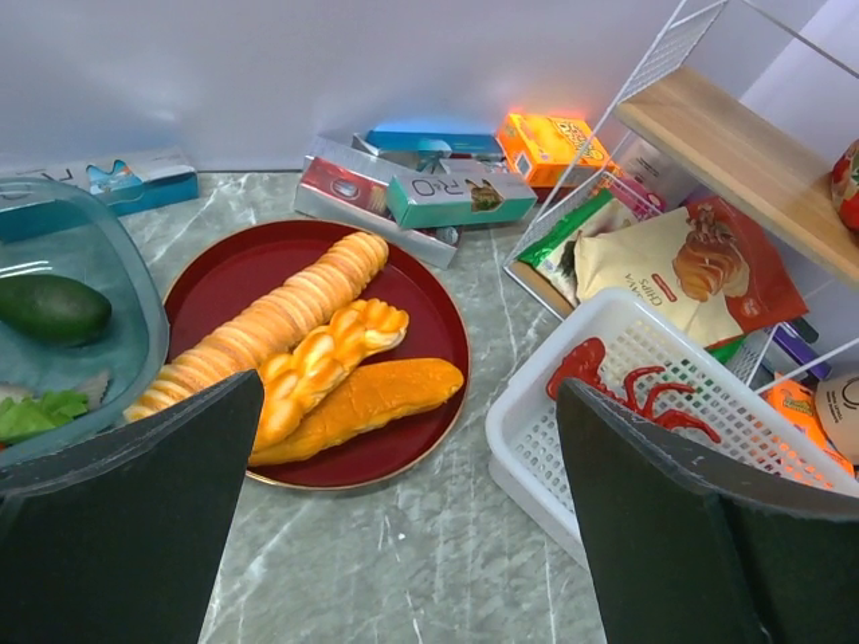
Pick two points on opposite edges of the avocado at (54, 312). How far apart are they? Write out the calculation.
Actual span ≈ 5.9 cm
Opposite edges: (50, 344), (59, 275)
Span in pixels = √((59 - 50)² + (344 - 275)²) = 70 px
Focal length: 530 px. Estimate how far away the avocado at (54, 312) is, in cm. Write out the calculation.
Depth = focal length × actual span / span in pixels = 530 × 5.9 / 70 = 44.7 cm
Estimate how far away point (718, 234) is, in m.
0.657
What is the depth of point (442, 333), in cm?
58.1
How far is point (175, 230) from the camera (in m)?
0.559
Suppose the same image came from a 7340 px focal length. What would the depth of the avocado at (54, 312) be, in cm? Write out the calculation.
Depth = focal length × actual span / span in pixels = 7340 × 5.9 / 70 = 618.7 cm
